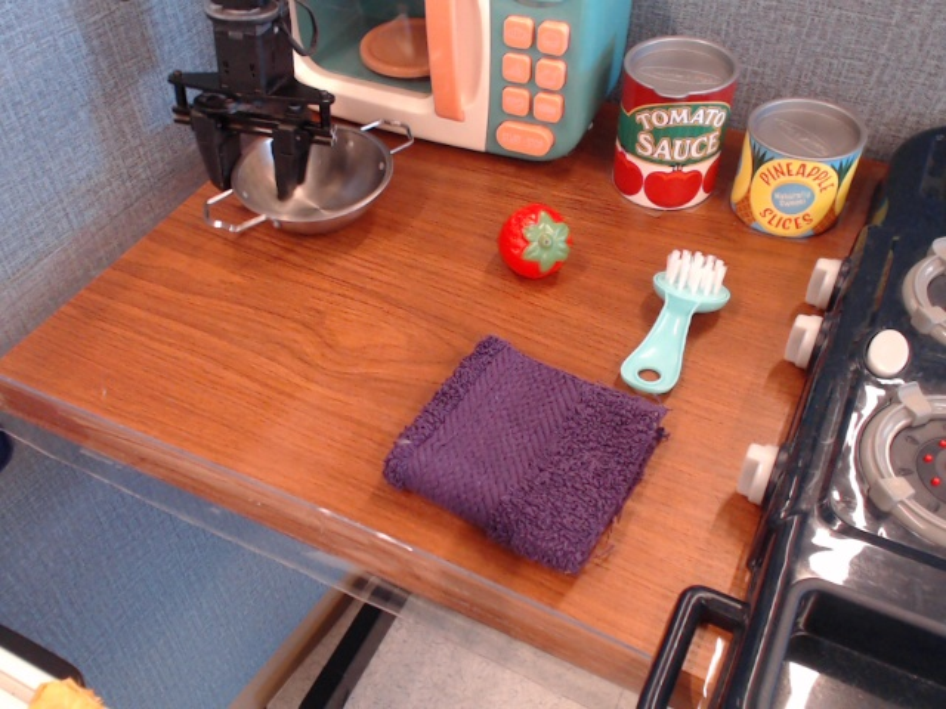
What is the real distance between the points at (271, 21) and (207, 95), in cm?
6.3
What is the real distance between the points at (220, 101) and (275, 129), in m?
0.049
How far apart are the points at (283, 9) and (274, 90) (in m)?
0.047
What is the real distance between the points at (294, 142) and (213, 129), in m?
0.052
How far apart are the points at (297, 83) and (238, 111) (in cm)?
4.0
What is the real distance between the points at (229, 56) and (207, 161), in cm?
7.1
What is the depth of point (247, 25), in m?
0.487
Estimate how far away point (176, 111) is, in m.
0.544
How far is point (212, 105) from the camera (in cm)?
53.7
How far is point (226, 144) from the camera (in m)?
0.556
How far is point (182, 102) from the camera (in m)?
0.542
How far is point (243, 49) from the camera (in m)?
0.502
